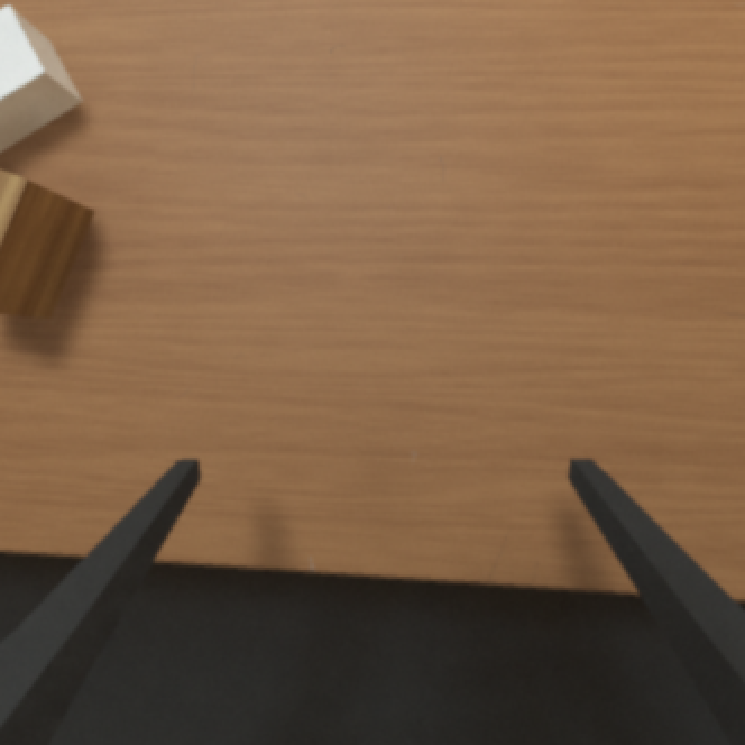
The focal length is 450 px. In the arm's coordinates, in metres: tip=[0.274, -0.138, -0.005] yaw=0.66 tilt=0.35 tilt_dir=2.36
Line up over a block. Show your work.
Block: pixel (1, 243)
Spot straight below the gripper: (387, 438)
Offset right in the picture ≈ -0.124 m
Offset up in the picture ≈ 0.068 m
Picture right, in the arm's axes = (cos(yaw), sin(yaw)) = (cos(0.66), sin(0.66)) = (0.790, 0.613)
Picture up, in the arm's axes = (-sin(yaw), cos(yaw)) = (-0.613, 0.790)
Move = offset right · picture right + offset up · picture up = -0.124 · (0.790, 0.613) + 0.068 · (-0.613, 0.790) = (-0.140, -0.022) m
Goal = tip + move = (0.274, -0.138) + (-0.140, -0.022) = (0.134, -0.160) m
Length of the move = √((-0.140)² + (-0.022)²) = 0.142 m
Lined up before the move (within 0.02 m)? 0.142 ≥ 0.02, so no
